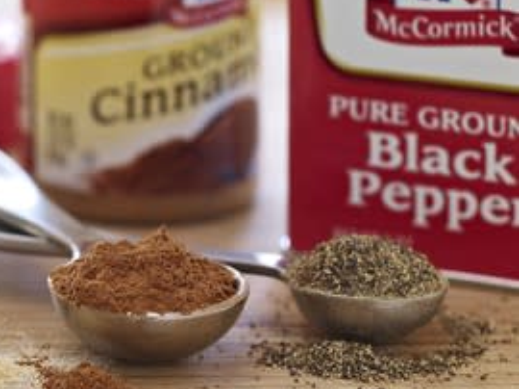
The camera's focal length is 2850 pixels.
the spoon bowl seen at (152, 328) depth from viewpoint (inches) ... 18.1
